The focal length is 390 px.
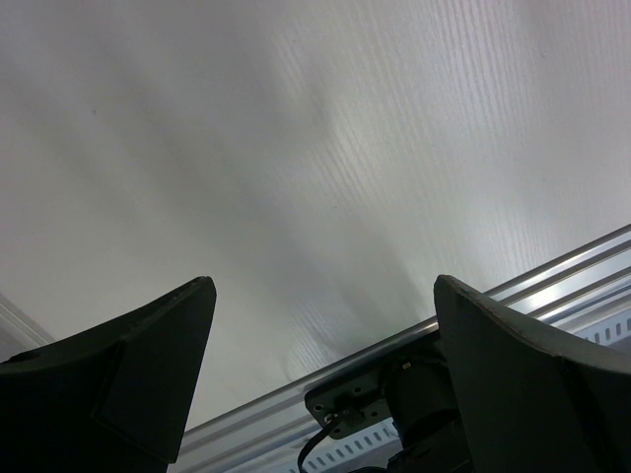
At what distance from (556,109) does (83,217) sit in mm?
327

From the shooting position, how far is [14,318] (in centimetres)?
27.7

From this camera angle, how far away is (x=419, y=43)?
0.23 meters

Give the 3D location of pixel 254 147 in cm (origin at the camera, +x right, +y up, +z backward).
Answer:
(-4.2, 5.7, -24.5)

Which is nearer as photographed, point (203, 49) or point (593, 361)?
point (593, 361)

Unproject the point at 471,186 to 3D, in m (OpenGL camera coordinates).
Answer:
(0.111, 0.037, -0.282)

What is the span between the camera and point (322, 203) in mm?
270

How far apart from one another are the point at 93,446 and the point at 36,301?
25.2cm

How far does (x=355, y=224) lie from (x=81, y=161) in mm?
182

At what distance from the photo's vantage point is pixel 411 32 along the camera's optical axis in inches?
8.95

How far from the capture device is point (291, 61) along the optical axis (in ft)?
0.74

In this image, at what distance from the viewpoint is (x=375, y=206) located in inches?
10.91

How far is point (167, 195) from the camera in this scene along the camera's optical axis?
0.822 ft

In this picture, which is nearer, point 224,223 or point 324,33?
point 324,33

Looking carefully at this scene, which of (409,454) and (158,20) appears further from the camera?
(409,454)

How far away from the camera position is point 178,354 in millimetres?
115

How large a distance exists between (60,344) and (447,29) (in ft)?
0.81

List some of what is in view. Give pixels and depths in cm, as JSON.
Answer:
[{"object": "aluminium rail", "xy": [552, 281], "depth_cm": 33.7}]
